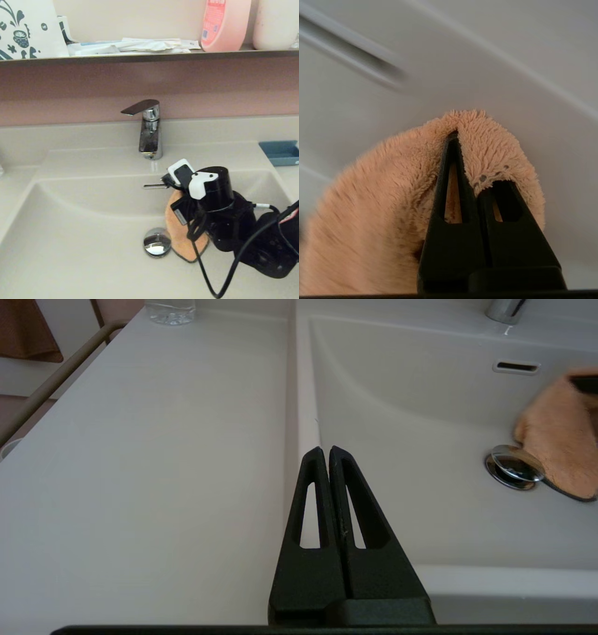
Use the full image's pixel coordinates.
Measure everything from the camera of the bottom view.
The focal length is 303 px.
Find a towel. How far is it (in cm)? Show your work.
Position in the image: (558, 439)
Opposite edges: (555, 380), (555, 488)
Size in pixels = 488 - 380 = 108 px
Physical size ≈ 14.9 cm
Depth = focal length · physical size / size in pixels = 303 · 14.9 / 108 = 41.8 cm
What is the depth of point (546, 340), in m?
0.399
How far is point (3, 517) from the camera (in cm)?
20.6
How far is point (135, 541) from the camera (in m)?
0.207
